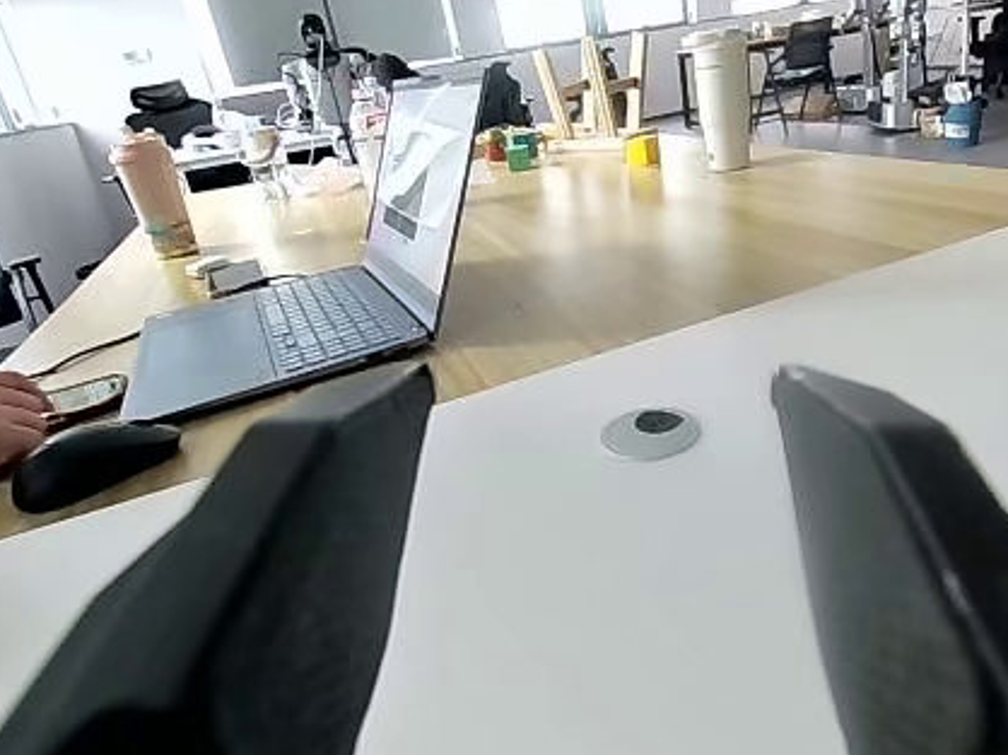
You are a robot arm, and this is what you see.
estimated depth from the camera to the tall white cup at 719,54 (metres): 1.075
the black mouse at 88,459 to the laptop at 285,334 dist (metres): 0.196
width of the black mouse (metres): 0.041
